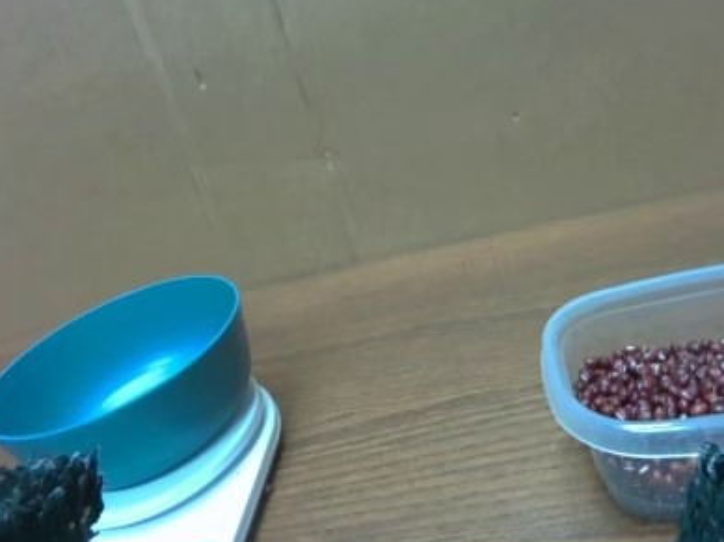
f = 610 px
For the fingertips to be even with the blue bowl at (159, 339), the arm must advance 12.6 inches.
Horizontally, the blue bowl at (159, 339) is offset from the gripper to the left.
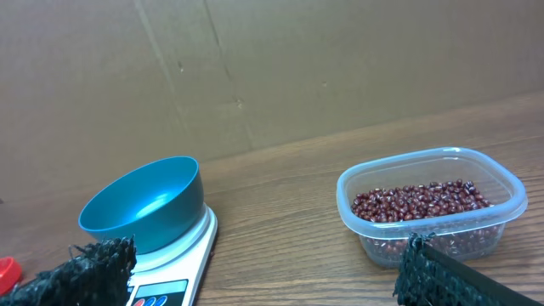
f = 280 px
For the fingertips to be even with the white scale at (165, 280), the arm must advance 6.4 inches.
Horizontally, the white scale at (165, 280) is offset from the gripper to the left.
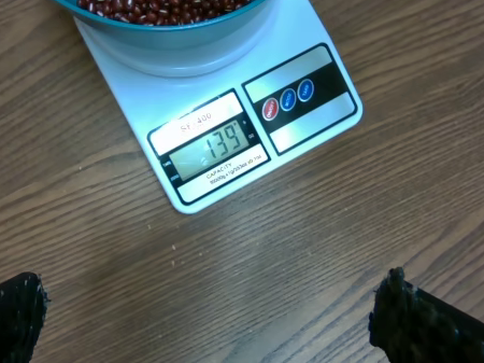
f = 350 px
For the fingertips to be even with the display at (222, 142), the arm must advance 5.9 inches.
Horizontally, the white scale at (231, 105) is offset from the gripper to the right.
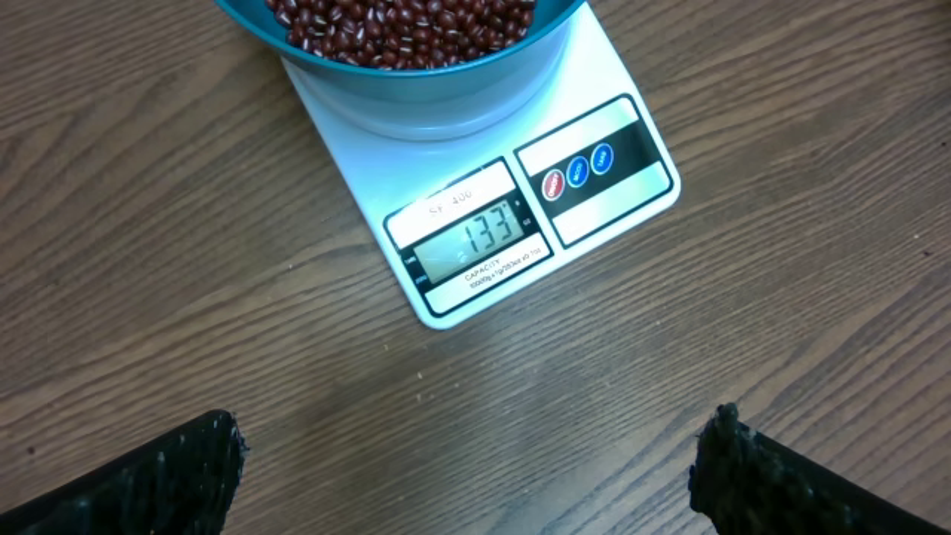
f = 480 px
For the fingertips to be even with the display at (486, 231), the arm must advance 5.9 inches.
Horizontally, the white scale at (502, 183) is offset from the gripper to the right.
